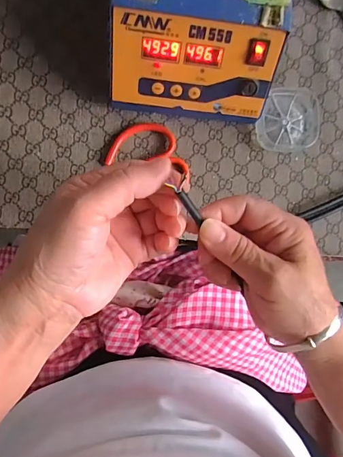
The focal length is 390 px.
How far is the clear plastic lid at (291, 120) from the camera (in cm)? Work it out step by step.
Endpoints: (255, 123), (321, 123)
Actual span ~ 6.5 cm
Span in pixels = 321 - 255 = 66 px
Depth = focal length * actual span / span in pixels = 390 * 6.5 / 66 = 38.4 cm
